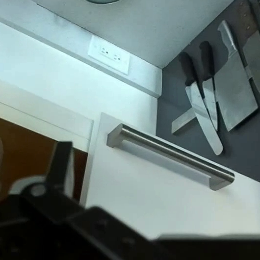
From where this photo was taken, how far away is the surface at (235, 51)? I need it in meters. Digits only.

0.765

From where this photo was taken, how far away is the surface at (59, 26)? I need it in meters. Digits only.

0.918

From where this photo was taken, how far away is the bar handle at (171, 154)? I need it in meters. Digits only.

0.438

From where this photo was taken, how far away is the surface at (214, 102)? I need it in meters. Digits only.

0.766

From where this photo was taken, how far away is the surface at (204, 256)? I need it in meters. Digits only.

0.092

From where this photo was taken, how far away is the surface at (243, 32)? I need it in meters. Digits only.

0.771

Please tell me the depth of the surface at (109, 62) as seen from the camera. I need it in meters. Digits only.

0.968

